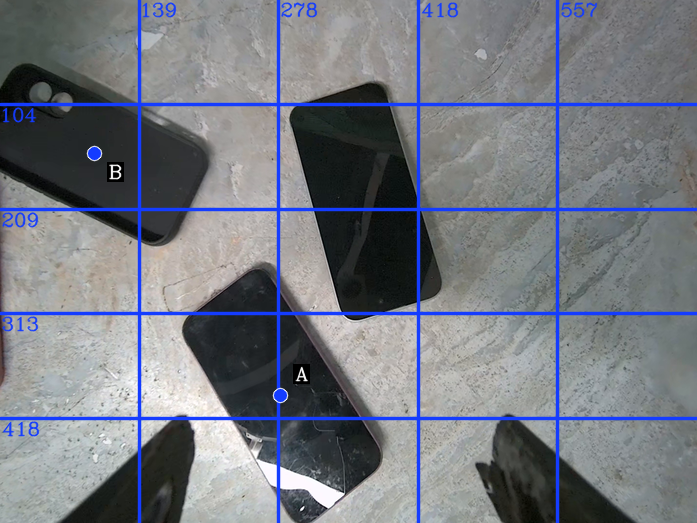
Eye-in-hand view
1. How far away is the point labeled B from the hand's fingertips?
Roughly 25.7 centimeters
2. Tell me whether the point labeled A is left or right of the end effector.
Left
